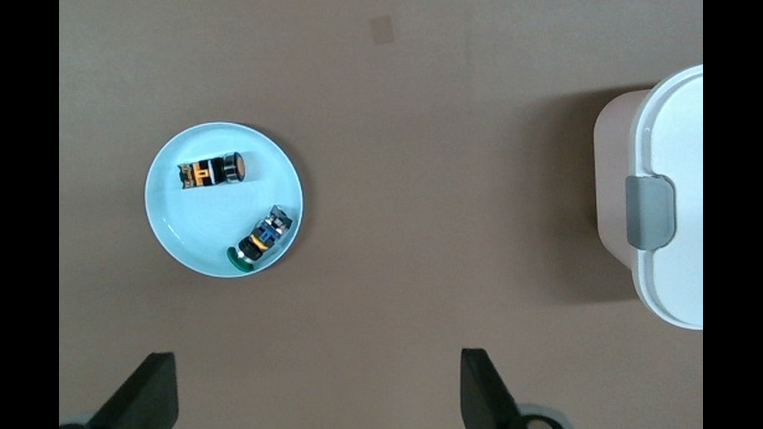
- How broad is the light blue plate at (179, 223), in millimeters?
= 187
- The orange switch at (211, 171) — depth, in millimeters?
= 533
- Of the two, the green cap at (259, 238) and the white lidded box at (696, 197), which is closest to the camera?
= white lidded box
